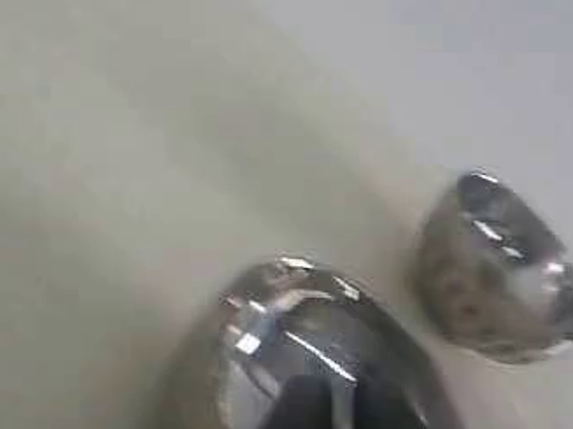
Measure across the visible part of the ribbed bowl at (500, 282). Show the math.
Actual span ≈ 11.9 cm
Edges: (443, 196), (543, 359)
Apparent span = √((543 − 443)² + (359 − 196)²) = 191 px
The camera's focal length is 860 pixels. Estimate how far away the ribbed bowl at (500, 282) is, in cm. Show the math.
Distance = focal length × actual span / apparent span = 860 × 11.9 / 191 = 53.6 cm
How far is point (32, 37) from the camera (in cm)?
43.7
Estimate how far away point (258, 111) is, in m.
0.553
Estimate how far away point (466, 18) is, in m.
0.639
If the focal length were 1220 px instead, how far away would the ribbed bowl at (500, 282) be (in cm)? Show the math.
Distance = focal length × actual span / apparent span = 1220 × 11.9 / 191 = 76.0 cm
